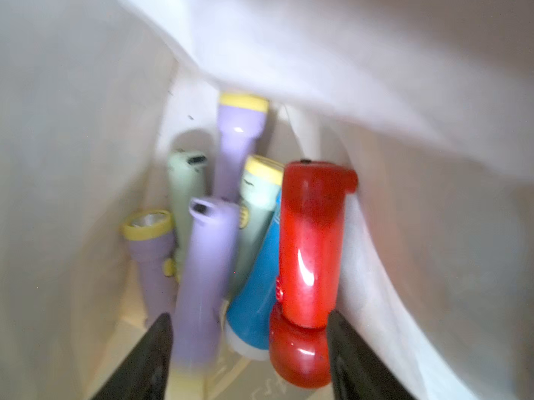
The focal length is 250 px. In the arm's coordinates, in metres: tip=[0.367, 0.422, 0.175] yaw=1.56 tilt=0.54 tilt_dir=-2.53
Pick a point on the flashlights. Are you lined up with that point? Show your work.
Flashlights: pixel (308, 251)
Spot straight below the gripper: (279, 262)
Offset right in the image ≈ 0.021 m
Offset up in the image ≈ 0.016 m
Image right, in the arm's axes = (cos(yaw), sin(yaw)) = (cos(1.56), sin(1.56)) = (0.011, 1.000)
Image up, in the arm's axes = (-sin(yaw), cos(yaw)) = (-1.000, 0.011)
Move = offset right × image right + offset up × image up = 0.021 × (0.011, 1.000) + 0.016 × (-1.000, 0.011) = (-0.016, 0.021) m
Target = tip + move = (0.367, 0.422) + (-0.016, 0.021) = (0.351, 0.443) m
Length of the move = √((-0.016)² + 0.021²) = 0.026 m
Lined up (within 0.02 m)? 0.026 ≥ 0.02, so no
